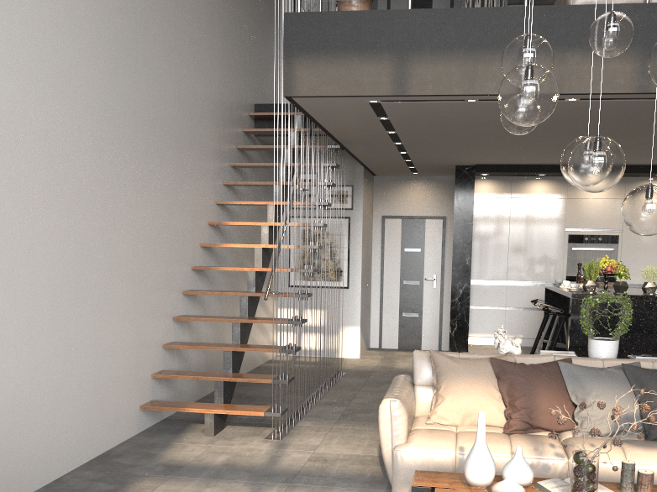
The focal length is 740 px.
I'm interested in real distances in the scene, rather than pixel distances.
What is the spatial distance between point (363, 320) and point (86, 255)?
5930 millimetres

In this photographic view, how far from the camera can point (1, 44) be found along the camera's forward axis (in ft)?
14.1

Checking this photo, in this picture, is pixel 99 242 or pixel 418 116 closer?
pixel 99 242

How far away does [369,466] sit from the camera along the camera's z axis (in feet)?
16.5

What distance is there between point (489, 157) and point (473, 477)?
6110 millimetres

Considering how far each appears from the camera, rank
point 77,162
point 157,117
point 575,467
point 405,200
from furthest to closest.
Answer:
point 405,200 > point 157,117 > point 77,162 > point 575,467

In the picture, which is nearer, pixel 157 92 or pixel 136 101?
pixel 136 101

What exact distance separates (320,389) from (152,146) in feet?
10.1

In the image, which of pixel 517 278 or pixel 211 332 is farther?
pixel 517 278

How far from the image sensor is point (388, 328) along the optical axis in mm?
11358

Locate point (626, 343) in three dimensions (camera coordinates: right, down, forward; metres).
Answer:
(2.80, 0.91, 6.76)

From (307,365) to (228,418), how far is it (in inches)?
124

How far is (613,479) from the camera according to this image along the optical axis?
4032 millimetres

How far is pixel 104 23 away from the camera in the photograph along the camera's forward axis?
549 centimetres

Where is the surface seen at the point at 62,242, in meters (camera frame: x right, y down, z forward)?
(-1.71, -0.02, 4.84)

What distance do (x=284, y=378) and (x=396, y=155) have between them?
385 centimetres

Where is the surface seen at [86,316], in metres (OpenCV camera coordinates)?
(-1.67, 0.49, 5.11)

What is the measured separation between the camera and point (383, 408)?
4.36 meters

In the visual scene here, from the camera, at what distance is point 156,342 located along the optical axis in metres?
6.28

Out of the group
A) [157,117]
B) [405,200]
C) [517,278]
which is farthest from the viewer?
[405,200]

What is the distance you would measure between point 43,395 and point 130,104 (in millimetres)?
2400

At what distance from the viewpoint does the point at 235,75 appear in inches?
335

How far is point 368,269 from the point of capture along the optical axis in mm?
11025
